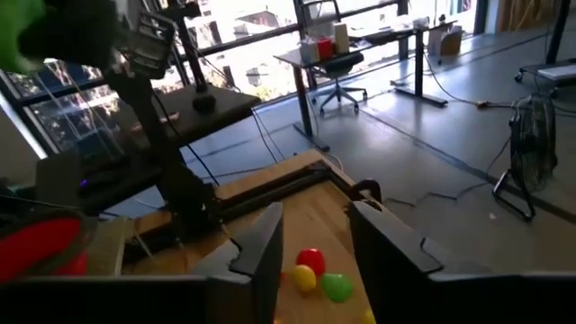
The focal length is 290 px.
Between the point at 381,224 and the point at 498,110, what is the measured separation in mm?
3169

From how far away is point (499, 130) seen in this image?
92.66 inches

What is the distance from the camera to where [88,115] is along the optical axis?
3.162 meters

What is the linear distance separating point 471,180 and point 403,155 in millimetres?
540

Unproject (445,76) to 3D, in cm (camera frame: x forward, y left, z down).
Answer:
(353.1, -184.9, -105.0)

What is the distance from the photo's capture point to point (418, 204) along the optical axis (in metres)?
1.841

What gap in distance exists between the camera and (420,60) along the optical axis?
9.812ft

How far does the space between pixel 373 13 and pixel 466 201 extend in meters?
3.055

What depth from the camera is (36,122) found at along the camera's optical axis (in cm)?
299.5

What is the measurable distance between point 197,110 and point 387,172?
5.148 feet

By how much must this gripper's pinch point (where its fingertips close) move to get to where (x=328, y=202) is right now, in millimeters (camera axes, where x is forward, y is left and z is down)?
(618, -75, 81)

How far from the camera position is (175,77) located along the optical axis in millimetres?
3201

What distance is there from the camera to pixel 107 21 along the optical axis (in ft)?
0.754

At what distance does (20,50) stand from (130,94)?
42.6 cm

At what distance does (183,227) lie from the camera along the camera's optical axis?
0.711 metres

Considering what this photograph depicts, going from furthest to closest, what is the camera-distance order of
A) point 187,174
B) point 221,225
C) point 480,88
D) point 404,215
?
point 480,88 → point 404,215 → point 221,225 → point 187,174

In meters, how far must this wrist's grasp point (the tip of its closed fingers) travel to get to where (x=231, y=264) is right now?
0.053

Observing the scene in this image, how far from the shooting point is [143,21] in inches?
10.01

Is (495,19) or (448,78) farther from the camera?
(495,19)

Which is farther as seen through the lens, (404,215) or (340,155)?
(340,155)

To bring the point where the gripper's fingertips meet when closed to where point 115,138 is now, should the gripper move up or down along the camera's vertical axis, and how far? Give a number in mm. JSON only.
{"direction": "up", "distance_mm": 113}

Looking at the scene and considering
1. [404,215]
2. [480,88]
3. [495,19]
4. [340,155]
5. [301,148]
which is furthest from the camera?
[495,19]

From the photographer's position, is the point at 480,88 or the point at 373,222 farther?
the point at 480,88

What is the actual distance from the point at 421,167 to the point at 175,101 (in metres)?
1.747

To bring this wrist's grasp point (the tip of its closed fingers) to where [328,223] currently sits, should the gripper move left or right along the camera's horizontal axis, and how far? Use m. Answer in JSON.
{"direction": "right", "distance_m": 0.070}

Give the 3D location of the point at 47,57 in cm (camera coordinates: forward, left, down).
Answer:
(20.1, 17.2, -7.3)

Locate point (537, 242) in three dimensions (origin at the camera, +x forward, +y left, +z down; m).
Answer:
(1.448, -1.228, 0.405)
